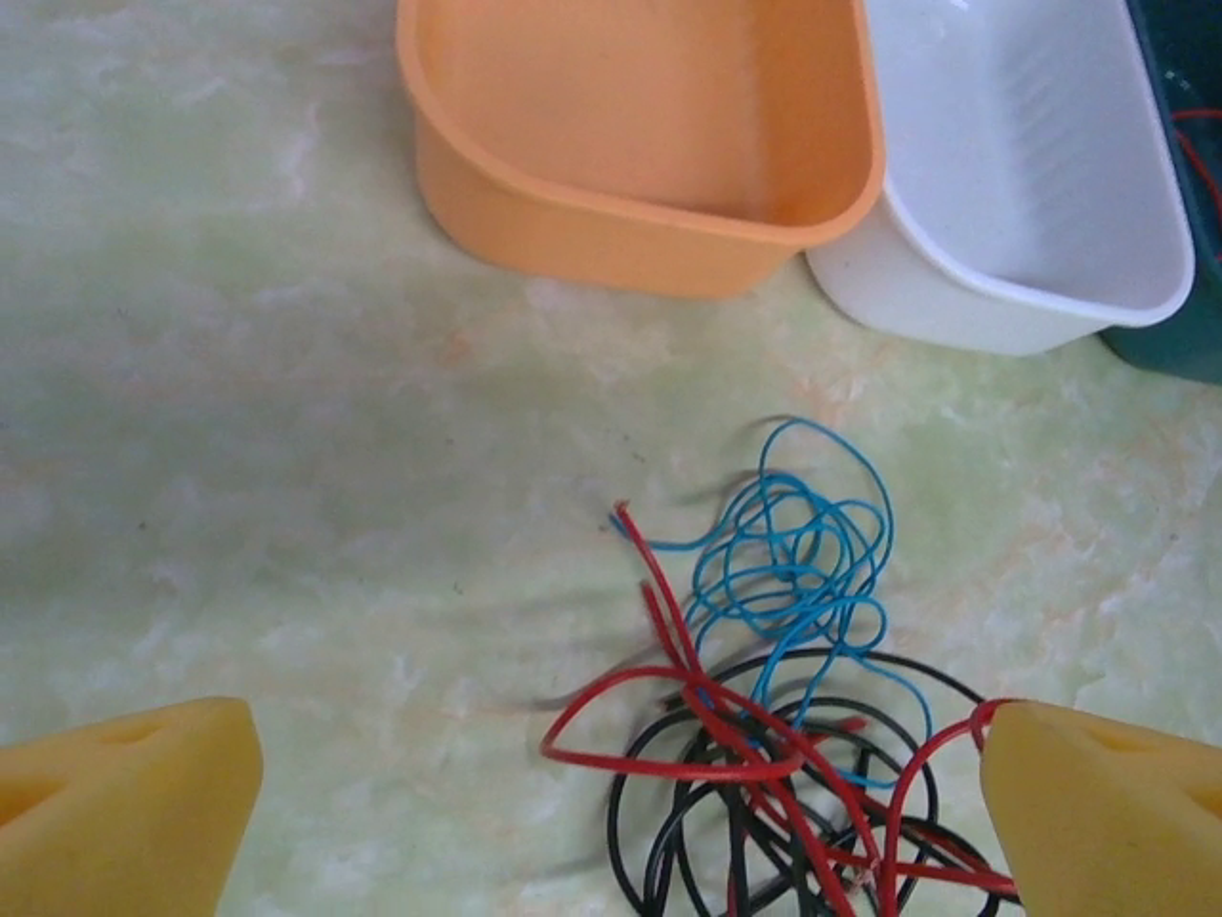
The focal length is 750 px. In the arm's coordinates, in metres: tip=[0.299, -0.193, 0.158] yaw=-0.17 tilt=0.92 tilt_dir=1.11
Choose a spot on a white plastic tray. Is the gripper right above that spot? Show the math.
White plastic tray: at (1024, 230)
Going straight down, the gripper lands at: (450, 715)
Offset right in the picture ≈ 0.262 m
Offset up in the picture ≈ 0.236 m
Picture right, in the arm's axes = (cos(yaw), sin(yaw)) = (cos(-0.17), sin(-0.17)) = (0.986, -0.169)
Picture up, in the arm's axes = (-sin(yaw), cos(yaw)) = (0.169, 0.986)
Move = offset right × picture right + offset up × picture up = 0.262 × (0.986, -0.169) + 0.236 × (0.169, 0.986) = (0.298, 0.188) m
New position = tip + move = (0.299, -0.193) + (0.298, 0.188) = (0.597, -0.005) m
Length of the move = √(0.298² + 0.188²) = 0.352 m
Lined up (within 0.02 m)? 0.352 ≥ 0.02, so no
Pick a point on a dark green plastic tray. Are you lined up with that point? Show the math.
Dark green plastic tray: at (1190, 352)
Going straight down, the gripper lands at: (450, 715)
Offset right in the picture ≈ 0.326 m
Offset up in the picture ≈ 0.169 m
Picture right, in the arm's axes = (cos(yaw), sin(yaw)) = (cos(-0.17), sin(-0.17)) = (0.986, -0.169)
Picture up, in the arm's axes = (-sin(yaw), cos(yaw)) = (0.169, 0.986)
Move = offset right × picture right + offset up × picture up = 0.326 × (0.986, -0.169) + 0.169 × (0.169, 0.986) = (0.350, 0.112) m
New position = tip + move = (0.299, -0.193) + (0.350, 0.112) = (0.649, -0.081) m
Length of the move = √(0.350² + 0.112²) = 0.367 m
Lined up (within 0.02 m)? 0.367 ≥ 0.02, so no
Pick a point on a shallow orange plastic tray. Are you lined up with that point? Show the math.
Shallow orange plastic tray: at (634, 144)
Going straight down, the gripper lands at: (450, 715)
Offset right in the picture ≈ 0.052 m
Offset up in the picture ≈ 0.221 m
Picture right, in the arm's axes = (cos(yaw), sin(yaw)) = (cos(-0.17), sin(-0.17)) = (0.986, -0.169)
Picture up, in the arm's axes = (-sin(yaw), cos(yaw)) = (0.169, 0.986)
Move = offset right × picture right + offset up × picture up = 0.052 × (0.986, -0.169) + 0.221 × (0.169, 0.986) = (0.089, 0.209) m
New position = tip + move = (0.299, -0.193) + (0.089, 0.209) = (0.388, 0.016) m
Length of the move = √(0.089² + 0.209²) = 0.227 m
Lined up (within 0.02 m)? 0.227 ≥ 0.02, so no
